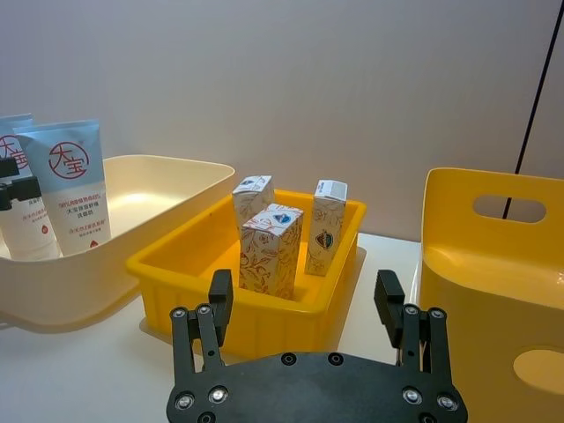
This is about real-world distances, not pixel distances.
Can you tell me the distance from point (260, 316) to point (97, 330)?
0.568 ft

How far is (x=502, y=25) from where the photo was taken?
385 millimetres

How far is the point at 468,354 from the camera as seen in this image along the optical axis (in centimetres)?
20.8

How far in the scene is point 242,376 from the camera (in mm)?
113

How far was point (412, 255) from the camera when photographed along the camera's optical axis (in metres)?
0.47

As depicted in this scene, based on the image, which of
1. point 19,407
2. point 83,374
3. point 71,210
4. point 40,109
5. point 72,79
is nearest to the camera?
point 19,407

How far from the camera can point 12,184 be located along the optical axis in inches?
11.37

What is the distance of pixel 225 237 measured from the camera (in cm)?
45.3

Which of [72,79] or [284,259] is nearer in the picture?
[284,259]

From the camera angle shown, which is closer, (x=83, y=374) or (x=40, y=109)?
(x=83, y=374)

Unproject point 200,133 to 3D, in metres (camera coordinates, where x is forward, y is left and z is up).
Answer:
(0.580, 0.139, 0.131)

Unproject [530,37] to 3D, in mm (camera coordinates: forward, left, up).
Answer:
(380, -274, 193)

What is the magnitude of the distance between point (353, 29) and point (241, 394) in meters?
0.45

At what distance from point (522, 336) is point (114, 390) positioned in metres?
0.28

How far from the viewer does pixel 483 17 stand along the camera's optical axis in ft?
1.28

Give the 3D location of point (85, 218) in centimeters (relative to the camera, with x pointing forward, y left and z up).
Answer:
(37.2, 21.5, -0.8)

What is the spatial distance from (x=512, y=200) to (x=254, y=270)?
355 millimetres

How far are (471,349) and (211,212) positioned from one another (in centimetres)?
29.7

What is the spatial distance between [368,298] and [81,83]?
630 millimetres

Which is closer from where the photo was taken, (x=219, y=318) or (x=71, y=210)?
(x=219, y=318)

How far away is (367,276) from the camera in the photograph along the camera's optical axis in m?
0.42

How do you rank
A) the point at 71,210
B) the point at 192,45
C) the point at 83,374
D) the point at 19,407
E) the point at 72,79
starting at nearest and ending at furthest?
the point at 19,407
the point at 83,374
the point at 71,210
the point at 192,45
the point at 72,79

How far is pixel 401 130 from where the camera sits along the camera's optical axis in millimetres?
463
